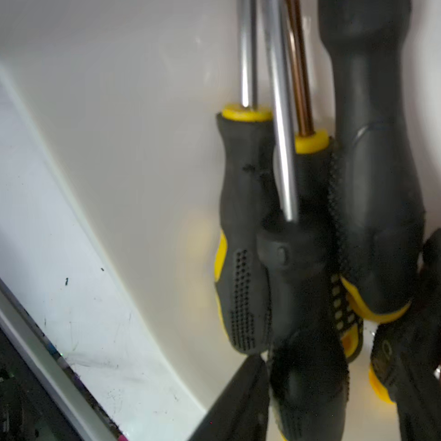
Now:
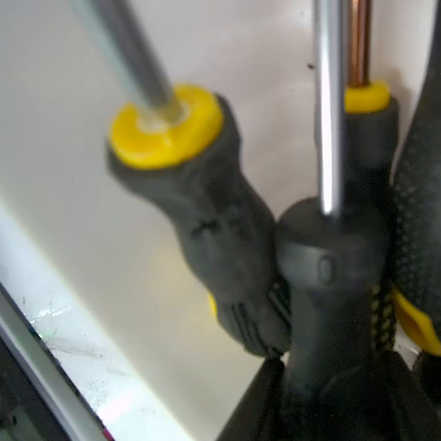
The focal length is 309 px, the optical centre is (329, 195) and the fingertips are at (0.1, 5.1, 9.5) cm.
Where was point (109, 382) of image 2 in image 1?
[125, 390]
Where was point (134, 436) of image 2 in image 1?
[148, 438]
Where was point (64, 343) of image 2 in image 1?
[83, 358]
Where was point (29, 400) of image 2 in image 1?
[51, 414]
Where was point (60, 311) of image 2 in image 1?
[79, 328]
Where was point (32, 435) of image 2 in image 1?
out of view
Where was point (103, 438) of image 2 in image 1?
out of view
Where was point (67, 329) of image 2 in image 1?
[86, 344]
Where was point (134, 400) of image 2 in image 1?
[148, 404]
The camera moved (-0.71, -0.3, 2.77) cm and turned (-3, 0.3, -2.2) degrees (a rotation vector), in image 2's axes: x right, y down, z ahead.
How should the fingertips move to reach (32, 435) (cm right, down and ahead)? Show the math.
In image 1: out of view, so can't triangulate
Depth by eye ≈ 20.9 cm
Right of the camera ≈ -20.2 cm
Down from the camera ≈ 15.2 cm
Offset = (right, down, depth) - fingertips = (-20.2, 15.2, 20.9) - (0.1, 5.1, 9.5) = (-20.3, 10.1, 11.4) cm
Is that point where the fingertips would close? no
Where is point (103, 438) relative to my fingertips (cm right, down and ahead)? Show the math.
In image 1: out of view, so can't triangulate
Depth by eye ≈ 19.4 cm
Right of the camera ≈ -14.3 cm
Down from the camera ≈ 14.3 cm
Offset = (right, down, depth) - fingertips = (-14.3, 14.3, 19.4) - (0.1, 5.1, 9.5) = (-14.4, 9.2, 9.9) cm
Is that point where the fingertips would close? no
